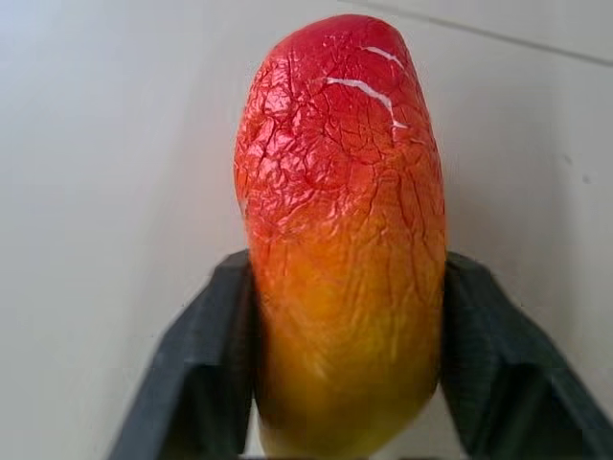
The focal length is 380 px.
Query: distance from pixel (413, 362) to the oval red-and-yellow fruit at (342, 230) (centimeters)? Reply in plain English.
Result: The segment joining pixel (413, 362) and the oval red-and-yellow fruit at (342, 230) has a length of 2.7 centimeters.
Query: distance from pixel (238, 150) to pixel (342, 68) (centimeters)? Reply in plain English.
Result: The segment joining pixel (238, 150) and pixel (342, 68) has a length of 2.9 centimeters.
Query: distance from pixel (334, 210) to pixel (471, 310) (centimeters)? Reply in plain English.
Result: The segment joining pixel (334, 210) and pixel (471, 310) has a length of 3.0 centimeters.
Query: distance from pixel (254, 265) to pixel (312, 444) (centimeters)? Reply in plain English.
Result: The segment joining pixel (254, 265) and pixel (312, 444) has a length of 3.6 centimeters.
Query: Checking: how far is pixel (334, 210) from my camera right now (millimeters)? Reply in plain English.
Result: The camera is separated from pixel (334, 210) by 69 millimeters.
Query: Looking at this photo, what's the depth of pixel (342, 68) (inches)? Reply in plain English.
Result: The distance from the camera to pixel (342, 68) is 3.2 inches.
